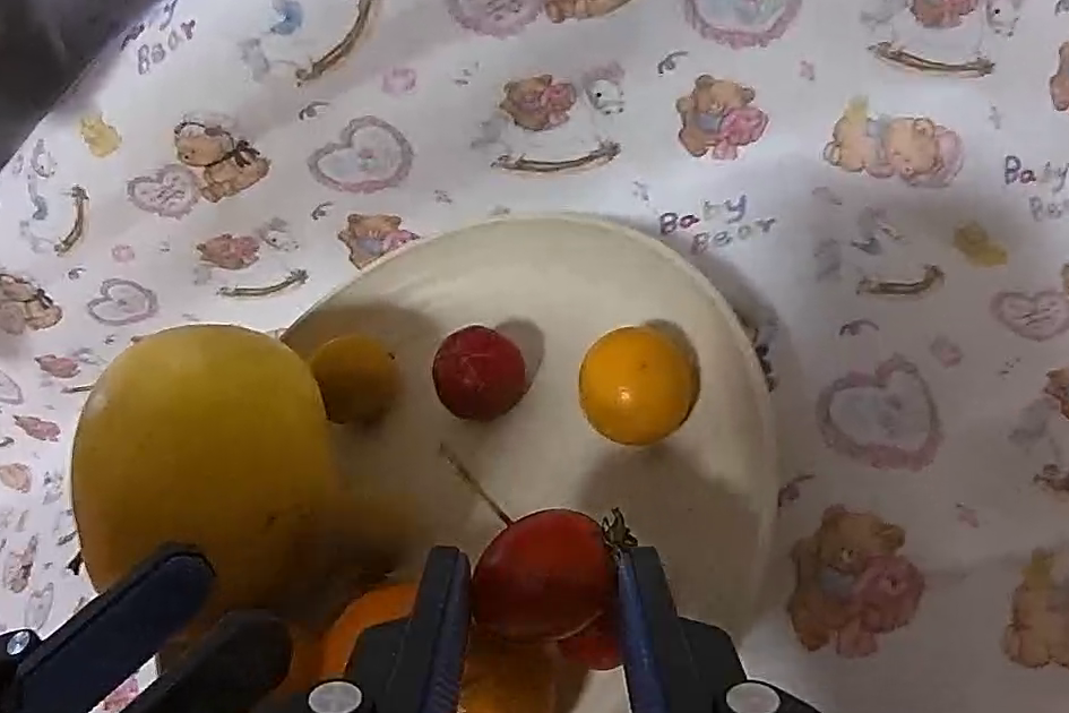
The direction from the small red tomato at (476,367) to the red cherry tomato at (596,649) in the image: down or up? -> down
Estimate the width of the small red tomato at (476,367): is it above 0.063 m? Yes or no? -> no
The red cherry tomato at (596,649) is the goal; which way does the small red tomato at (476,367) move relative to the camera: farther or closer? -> closer
